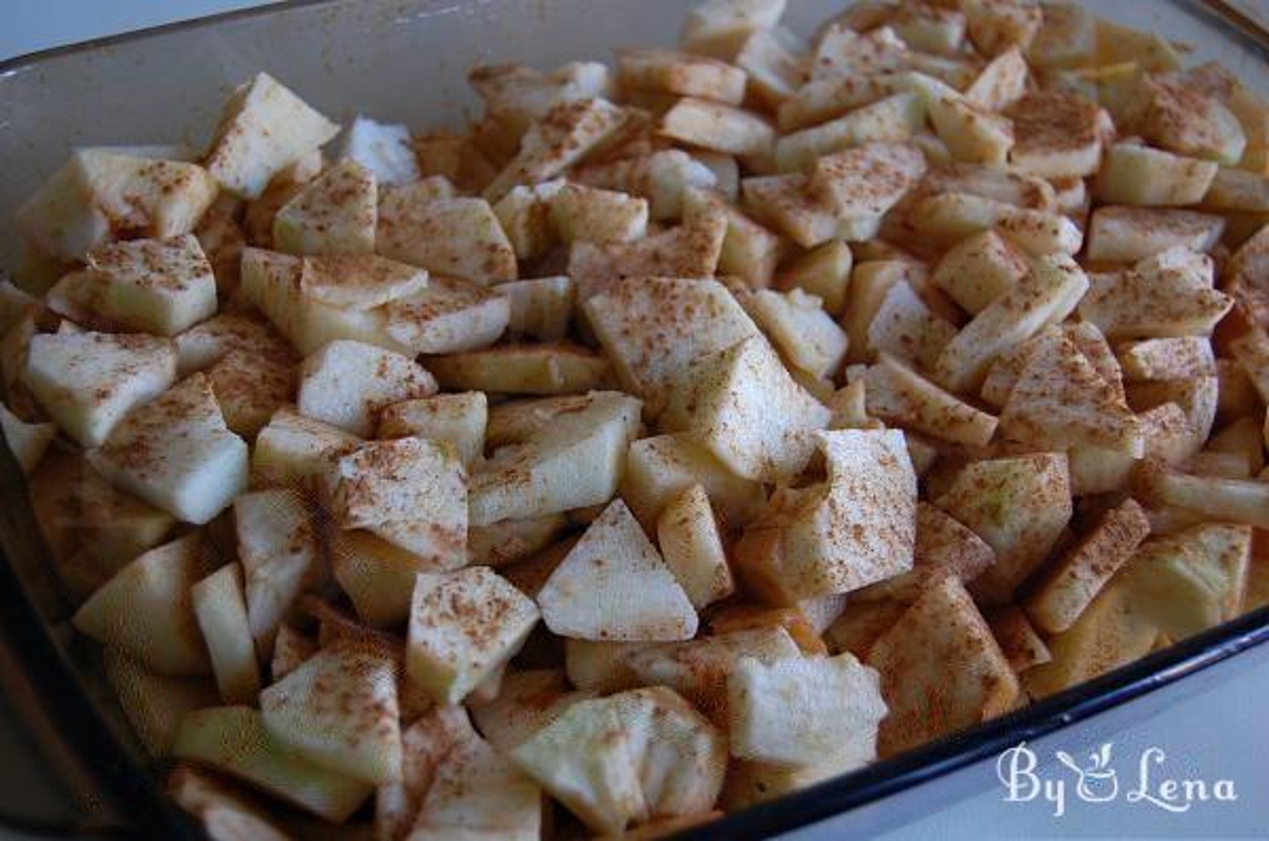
**Question:** I want to know how far the chopped apple piece at (267,761) is from the camera. Reply in plain English.
**Answer:** About 29.4 centimetres.

